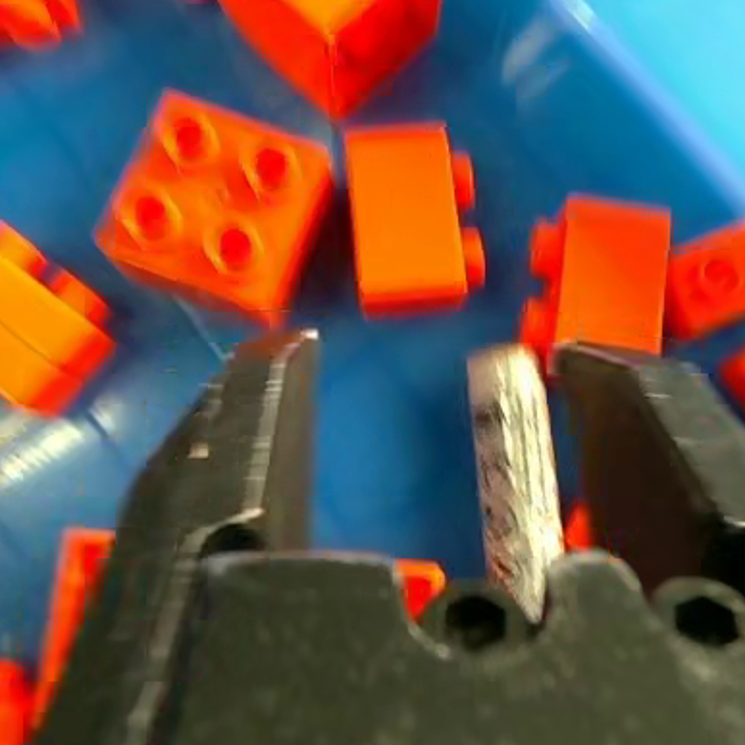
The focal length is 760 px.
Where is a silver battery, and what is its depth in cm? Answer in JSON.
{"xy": [518, 491], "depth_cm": 12.4}
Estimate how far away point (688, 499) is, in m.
0.070
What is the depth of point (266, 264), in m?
0.128
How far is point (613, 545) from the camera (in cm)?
9.0
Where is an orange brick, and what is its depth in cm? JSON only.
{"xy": [420, 260], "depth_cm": 13.2}
